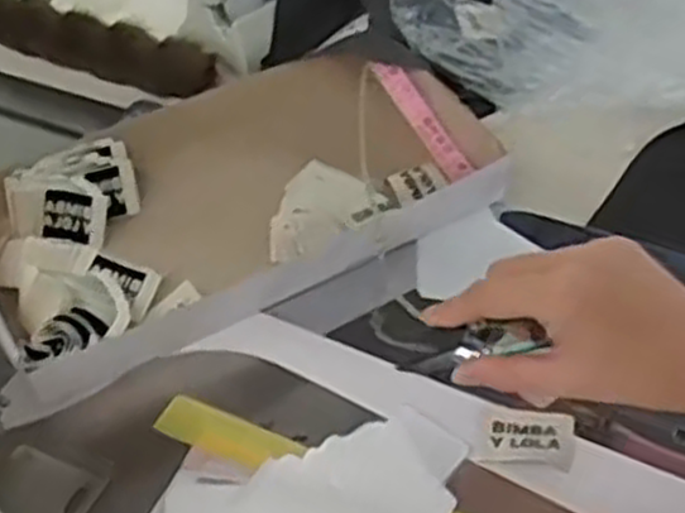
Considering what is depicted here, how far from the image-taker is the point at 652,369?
1.468 ft

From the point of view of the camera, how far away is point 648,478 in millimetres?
485

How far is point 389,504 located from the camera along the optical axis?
1.526 ft

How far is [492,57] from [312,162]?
14.7cm

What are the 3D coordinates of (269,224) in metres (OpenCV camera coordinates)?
(-0.046, -0.020, 0.605)

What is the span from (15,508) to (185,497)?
80mm

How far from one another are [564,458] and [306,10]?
396 millimetres

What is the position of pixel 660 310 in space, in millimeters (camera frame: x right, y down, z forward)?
(140, 24, 439)

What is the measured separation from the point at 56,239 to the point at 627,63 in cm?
38.6

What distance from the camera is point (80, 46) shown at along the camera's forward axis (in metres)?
0.71

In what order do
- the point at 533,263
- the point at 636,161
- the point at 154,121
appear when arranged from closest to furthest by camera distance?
the point at 533,263 < the point at 154,121 < the point at 636,161

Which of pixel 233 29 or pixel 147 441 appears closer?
pixel 147 441

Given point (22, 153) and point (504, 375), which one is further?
point (22, 153)

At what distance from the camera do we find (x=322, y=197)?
23.42 inches

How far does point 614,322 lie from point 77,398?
26.5 cm

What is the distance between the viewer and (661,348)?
0.44m

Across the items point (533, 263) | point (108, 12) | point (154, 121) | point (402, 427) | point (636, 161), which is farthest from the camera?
point (108, 12)

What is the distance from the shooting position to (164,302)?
21.35 inches

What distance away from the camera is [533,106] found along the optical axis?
65.1 cm

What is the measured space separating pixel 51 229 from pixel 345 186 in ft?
0.60

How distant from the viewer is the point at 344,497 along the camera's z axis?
18.41 inches

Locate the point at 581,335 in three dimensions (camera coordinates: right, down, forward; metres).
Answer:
(0.108, 0.036, 0.448)

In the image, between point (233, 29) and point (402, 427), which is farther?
point (233, 29)
